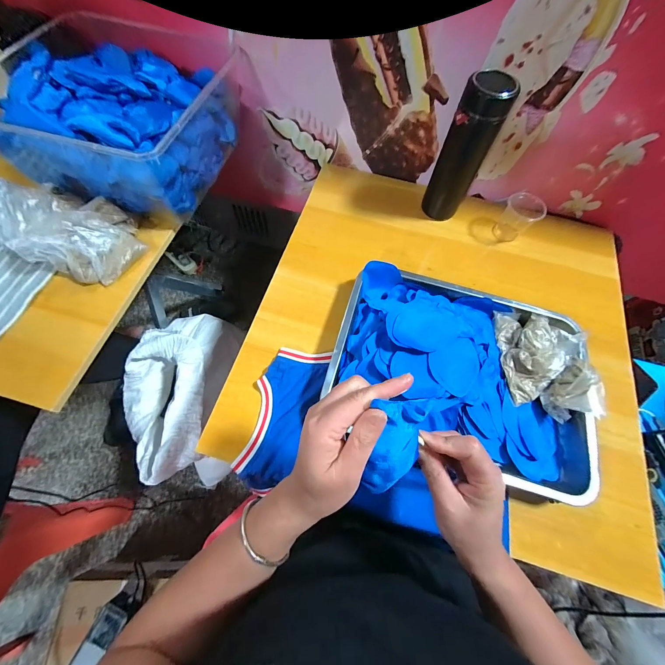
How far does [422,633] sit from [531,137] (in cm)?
71.9

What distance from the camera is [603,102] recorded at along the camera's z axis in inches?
18.18

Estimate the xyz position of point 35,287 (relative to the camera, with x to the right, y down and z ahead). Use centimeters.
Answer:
(-46.0, -7.0, 44.3)

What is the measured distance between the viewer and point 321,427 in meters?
0.203

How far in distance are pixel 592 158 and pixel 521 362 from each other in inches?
17.25

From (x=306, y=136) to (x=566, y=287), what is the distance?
60.0cm

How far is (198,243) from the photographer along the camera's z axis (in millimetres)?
1194

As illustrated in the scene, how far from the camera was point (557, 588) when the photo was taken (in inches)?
27.74

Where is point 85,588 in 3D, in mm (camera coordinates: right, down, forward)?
(-552, 572, 639)

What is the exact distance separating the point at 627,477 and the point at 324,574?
0.451 meters

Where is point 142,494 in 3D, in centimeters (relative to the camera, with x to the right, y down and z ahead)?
(-54.4, 46.5, 82.0)

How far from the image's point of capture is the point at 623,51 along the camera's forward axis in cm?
41.5

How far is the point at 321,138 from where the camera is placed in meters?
0.618

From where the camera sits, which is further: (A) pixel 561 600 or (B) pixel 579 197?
(A) pixel 561 600

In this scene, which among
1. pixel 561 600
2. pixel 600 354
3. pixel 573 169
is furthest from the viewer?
pixel 561 600

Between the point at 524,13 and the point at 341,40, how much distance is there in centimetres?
27.0

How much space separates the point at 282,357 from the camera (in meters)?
0.435

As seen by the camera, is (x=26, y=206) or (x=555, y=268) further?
(x=555, y=268)

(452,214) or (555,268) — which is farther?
(452,214)

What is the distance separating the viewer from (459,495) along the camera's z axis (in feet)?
0.798

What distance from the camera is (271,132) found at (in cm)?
64.5

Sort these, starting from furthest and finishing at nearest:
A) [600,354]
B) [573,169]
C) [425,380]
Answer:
1. [573,169]
2. [600,354]
3. [425,380]

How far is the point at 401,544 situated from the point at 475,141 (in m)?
0.617
